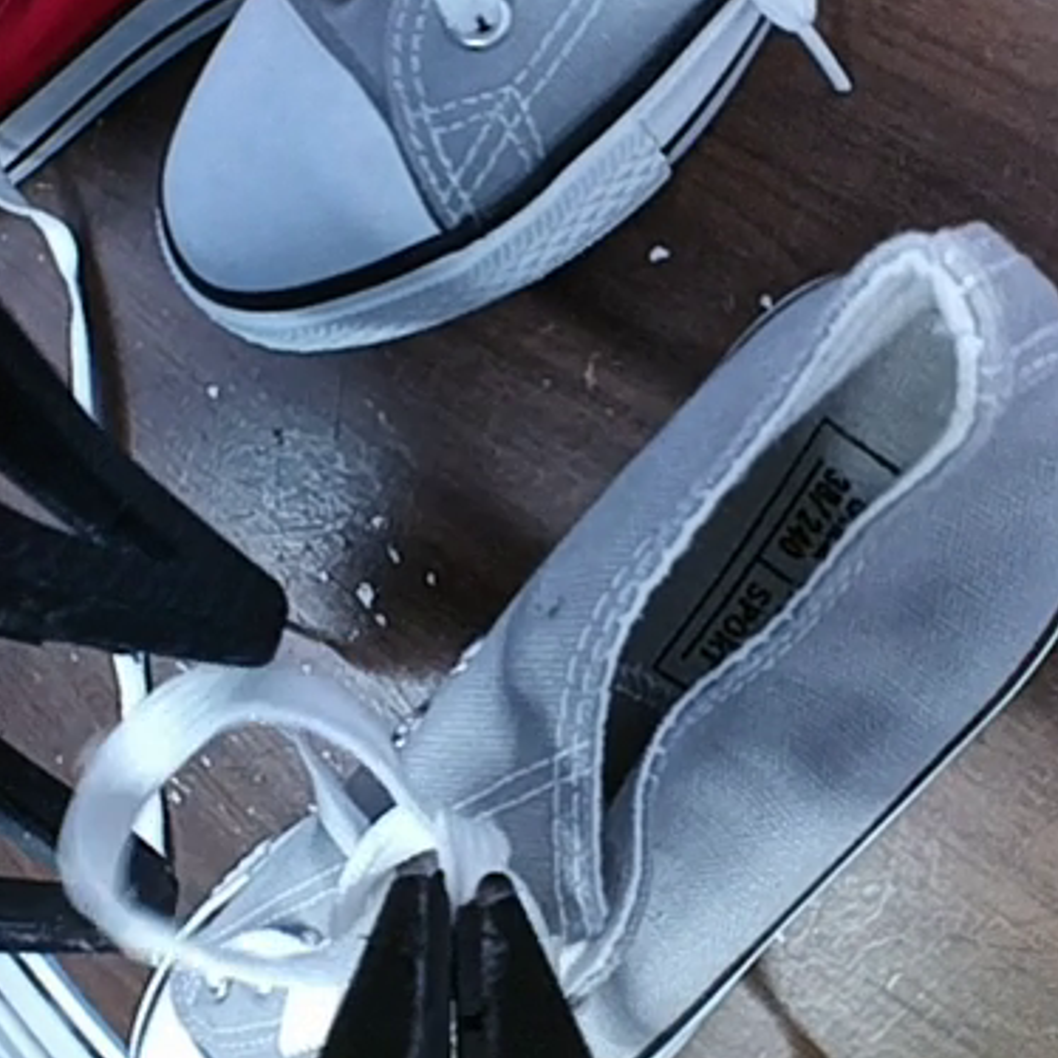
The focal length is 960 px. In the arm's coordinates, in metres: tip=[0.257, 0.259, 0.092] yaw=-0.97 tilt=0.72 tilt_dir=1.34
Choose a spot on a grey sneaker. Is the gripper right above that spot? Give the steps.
Grey sneaker: pixel (434, 108)
Where the gripper would land: (534, 854)
Offset right in the image ≈ -0.021 m
Offset up in the image ≈ 0.103 m
Image right, in the arm's axes = (cos(yaw), sin(yaw)) = (cos(-0.97), sin(-0.97)) = (0.565, -0.825)
Image up, in the arm's axes = (-sin(yaw), cos(yaw)) = (0.825, 0.565)
Move = offset right · image right + offset up · image up = -0.021 · (0.565, -0.825) + 0.103 · (0.825, 0.565) = (0.073, 0.076) m
Goal = tip + move = (0.257, 0.259) + (0.073, 0.076) = (0.330, 0.335) m
Distance to move = √(0.073² + 0.076²) = 0.105 m
Lined up (within 0.02 m)? 0.105 ≥ 0.02, so no
